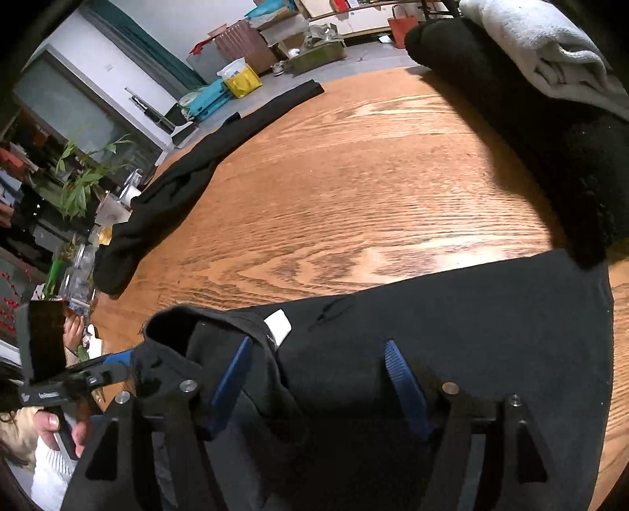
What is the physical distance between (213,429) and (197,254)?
0.287 metres

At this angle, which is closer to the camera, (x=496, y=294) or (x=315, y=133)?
(x=496, y=294)

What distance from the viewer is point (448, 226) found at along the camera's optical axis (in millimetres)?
176

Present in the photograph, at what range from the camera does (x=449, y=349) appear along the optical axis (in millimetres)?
131

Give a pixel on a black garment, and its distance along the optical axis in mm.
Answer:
(451, 333), 135 mm

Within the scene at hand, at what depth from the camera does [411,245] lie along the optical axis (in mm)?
185

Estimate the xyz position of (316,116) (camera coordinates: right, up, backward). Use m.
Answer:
(0.001, 0.239, -0.323)

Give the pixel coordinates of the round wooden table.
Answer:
(353, 176)

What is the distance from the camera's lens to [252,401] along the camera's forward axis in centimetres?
15.0

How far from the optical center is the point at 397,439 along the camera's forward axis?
11.6cm

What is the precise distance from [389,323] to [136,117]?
278.8 cm

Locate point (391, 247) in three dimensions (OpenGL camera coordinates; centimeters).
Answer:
(6.3, 1.8, -19.3)

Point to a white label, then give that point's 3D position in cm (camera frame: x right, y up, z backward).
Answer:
[278, 322], at (-3.0, -4.2, -18.9)

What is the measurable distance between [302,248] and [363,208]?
0.071 metres

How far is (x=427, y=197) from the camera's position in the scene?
0.194m

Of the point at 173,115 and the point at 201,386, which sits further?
the point at 173,115

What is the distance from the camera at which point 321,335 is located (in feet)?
0.556

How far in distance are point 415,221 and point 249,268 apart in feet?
0.567

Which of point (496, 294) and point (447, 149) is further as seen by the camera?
point (447, 149)

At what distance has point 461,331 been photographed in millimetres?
133
